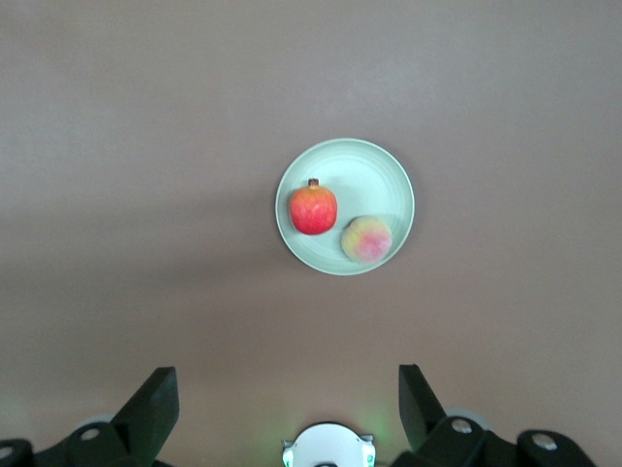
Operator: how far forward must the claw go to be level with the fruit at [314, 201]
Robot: About 39.9 centimeters
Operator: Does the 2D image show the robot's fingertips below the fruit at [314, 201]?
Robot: Yes
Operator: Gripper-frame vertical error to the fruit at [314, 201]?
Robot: Up 6.3 centimeters
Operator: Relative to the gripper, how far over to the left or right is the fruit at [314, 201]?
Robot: Right 1.6 centimeters
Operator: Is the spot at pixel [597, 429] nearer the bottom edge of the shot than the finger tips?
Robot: Yes
